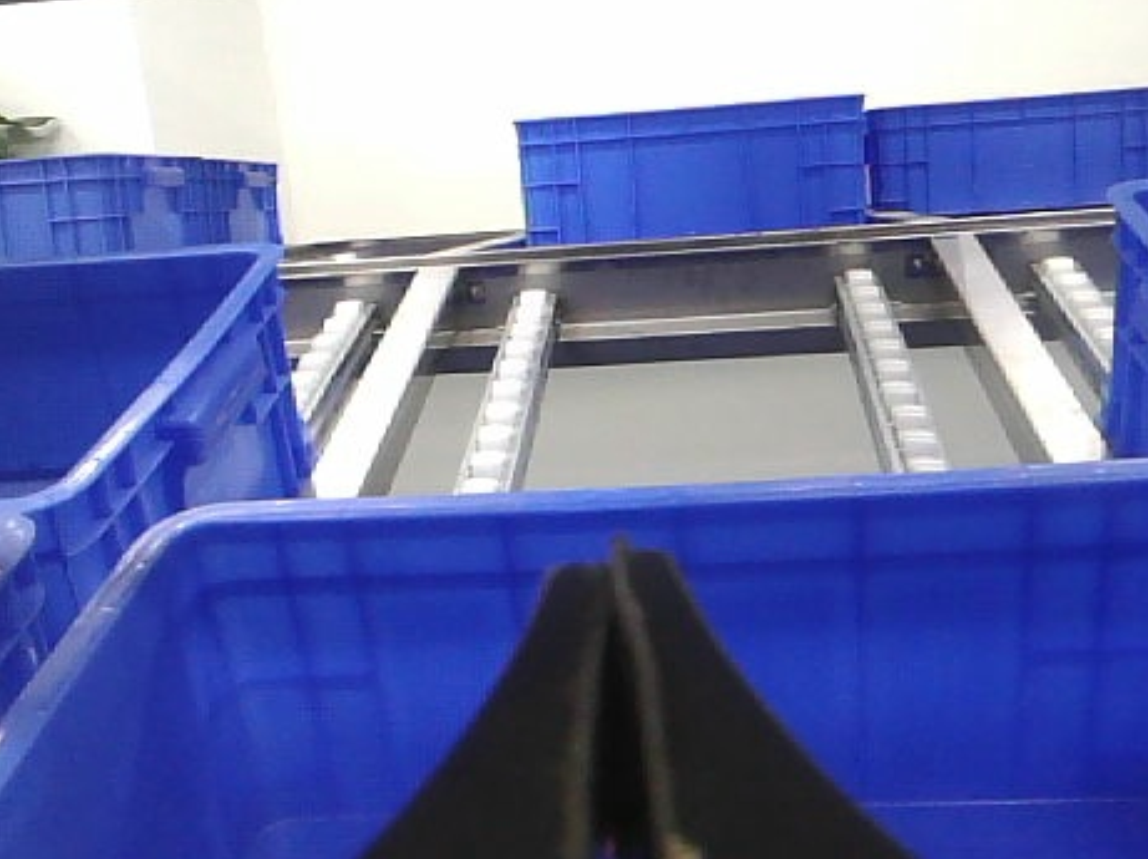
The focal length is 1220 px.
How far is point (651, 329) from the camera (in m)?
1.10
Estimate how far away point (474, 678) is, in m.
0.51
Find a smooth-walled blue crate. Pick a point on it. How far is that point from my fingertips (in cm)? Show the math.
Where the fingertips would meet: at (611, 648), depth ≈ 11.7 cm
Smooth-walled blue crate: at (748, 168), depth ≈ 140.2 cm
Ahead = object depth − fingertip depth = 140.2 − 11.7 = 128.5 cm
Right of the fingertips ≈ 16.4 cm
Down from the fingertips ≈ -20.4 cm
Distance = √(ahead² + right² + down²) = √(128.5² + 16.4² + (-20.4)²) = 131.1 cm
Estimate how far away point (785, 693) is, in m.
0.50
